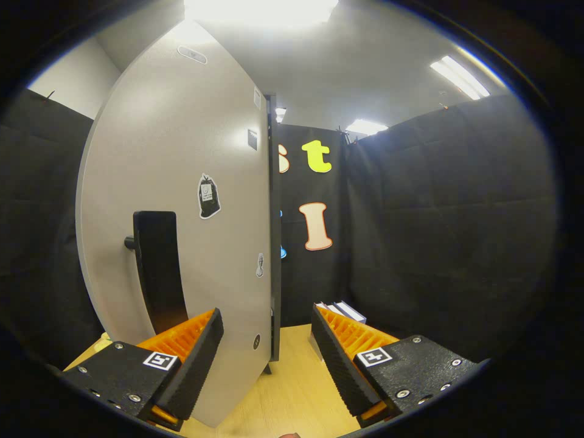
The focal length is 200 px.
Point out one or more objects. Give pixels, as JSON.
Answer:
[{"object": "small white box", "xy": [345, 311]}, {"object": "light wooden tabletop", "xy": [294, 389]}, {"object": "grey cabinet door", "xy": [178, 201]}, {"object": "black vertical handle", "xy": [159, 267]}]

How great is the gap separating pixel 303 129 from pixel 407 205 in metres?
0.952

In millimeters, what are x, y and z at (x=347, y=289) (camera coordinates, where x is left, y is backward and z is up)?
(-374, -1203, -525)

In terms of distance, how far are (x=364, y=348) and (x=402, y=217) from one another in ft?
3.359

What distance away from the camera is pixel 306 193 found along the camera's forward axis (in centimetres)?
125.6

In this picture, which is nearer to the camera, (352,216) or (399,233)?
(399,233)

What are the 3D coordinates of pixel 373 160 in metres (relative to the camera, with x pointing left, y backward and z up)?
(-0.520, -1.130, 0.416)

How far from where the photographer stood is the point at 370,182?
1.155m

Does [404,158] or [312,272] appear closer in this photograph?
[404,158]

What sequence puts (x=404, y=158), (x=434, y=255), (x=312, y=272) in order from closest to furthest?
(x=434, y=255) → (x=404, y=158) → (x=312, y=272)

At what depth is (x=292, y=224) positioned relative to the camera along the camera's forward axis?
1.200 meters

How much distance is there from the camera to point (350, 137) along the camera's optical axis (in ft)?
4.702

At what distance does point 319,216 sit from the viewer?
48.85 inches

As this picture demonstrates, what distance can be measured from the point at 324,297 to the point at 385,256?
483mm

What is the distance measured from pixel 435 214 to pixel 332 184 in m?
0.717

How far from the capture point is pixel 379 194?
108.2 cm

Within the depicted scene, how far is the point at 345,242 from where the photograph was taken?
1245 millimetres

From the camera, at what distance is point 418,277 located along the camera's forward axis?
2.653ft
